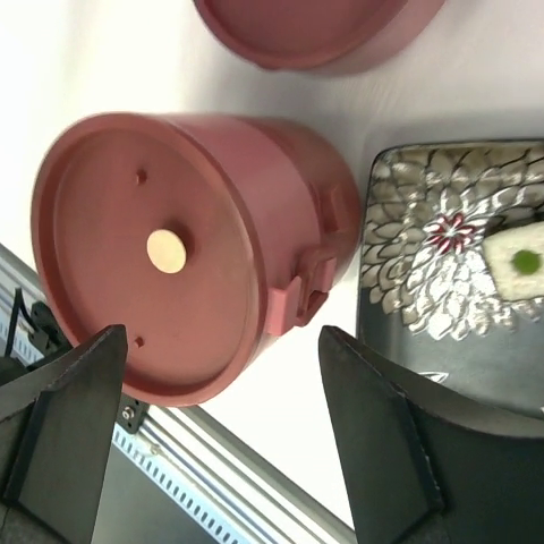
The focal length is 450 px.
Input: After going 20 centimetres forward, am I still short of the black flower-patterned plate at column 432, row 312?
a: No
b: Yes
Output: a
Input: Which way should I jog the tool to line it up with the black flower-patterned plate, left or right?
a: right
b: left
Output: a
